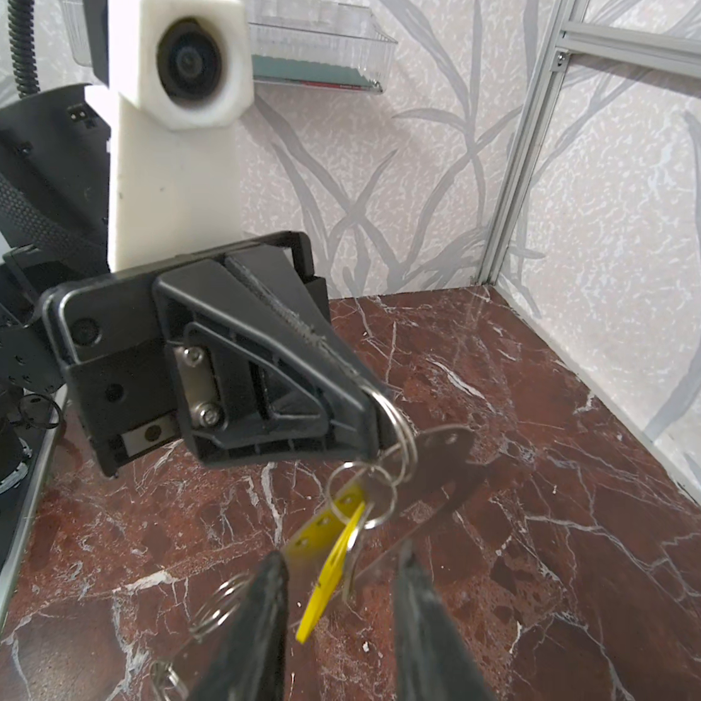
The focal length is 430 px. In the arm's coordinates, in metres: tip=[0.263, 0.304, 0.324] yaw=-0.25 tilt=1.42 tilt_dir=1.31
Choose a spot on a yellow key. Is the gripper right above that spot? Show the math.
Yellow key: at (302, 631)
Where the gripper would land: below the picture
Error right in the picture: about -0.003 m
Error up in the picture: about 0.044 m
Picture right, in the arm's axes = (cos(yaw), sin(yaw)) = (cos(-0.25), sin(-0.25)) = (0.969, -0.247)
Picture up, in the arm's axes = (-sin(yaw), cos(yaw)) = (0.247, 0.969)
Move = error right * picture right + error up * picture up = -0.003 * (0.969, -0.247) + 0.044 * (0.247, 0.969) = (0.008, 0.043) m
Target = tip + move = (0.263, 0.304) + (0.008, 0.043) = (0.271, 0.347) m
Distance to move = sqrt(0.008^2 + 0.043^2) = 0.044 m
Lined up (within 0.02 m)? 0.044 >= 0.02, so no
